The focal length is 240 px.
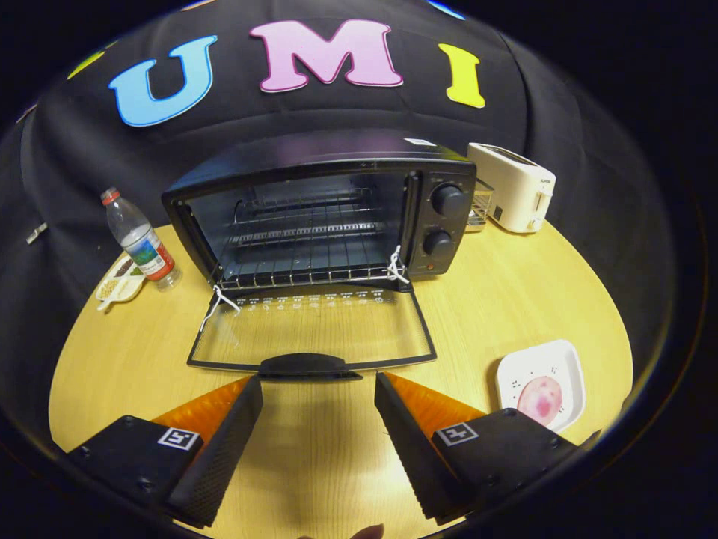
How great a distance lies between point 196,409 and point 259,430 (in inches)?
5.97

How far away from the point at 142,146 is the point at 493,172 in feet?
2.868

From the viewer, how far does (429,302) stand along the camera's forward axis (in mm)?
321

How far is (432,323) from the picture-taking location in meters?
0.295

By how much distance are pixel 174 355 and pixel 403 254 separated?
0.348 m

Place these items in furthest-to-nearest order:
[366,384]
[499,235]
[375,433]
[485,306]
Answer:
[499,235] → [485,306] → [366,384] → [375,433]

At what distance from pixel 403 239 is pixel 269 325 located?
0.679ft

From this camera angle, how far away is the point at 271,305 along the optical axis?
31.8cm

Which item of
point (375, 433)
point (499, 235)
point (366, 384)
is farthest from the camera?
point (499, 235)

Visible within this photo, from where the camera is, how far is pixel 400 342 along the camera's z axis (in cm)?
27.3

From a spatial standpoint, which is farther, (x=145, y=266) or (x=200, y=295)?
(x=200, y=295)

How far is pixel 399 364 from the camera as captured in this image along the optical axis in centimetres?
23.7

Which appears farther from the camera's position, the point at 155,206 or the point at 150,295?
the point at 155,206

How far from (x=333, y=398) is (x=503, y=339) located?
22.9 centimetres

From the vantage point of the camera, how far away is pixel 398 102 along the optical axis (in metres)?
0.489

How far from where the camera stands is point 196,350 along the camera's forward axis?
24.6cm

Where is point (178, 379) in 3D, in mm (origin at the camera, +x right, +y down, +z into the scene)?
(-226, 167, 213)

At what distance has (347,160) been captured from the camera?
0.190m

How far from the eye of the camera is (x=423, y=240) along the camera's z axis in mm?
273

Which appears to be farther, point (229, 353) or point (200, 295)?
point (200, 295)

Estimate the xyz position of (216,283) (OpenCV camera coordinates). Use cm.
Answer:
(-18.2, 2.0, 27.2)

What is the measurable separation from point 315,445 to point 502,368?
0.738 feet

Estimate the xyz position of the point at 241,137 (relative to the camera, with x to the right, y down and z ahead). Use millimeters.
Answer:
(-278, -391, 468)
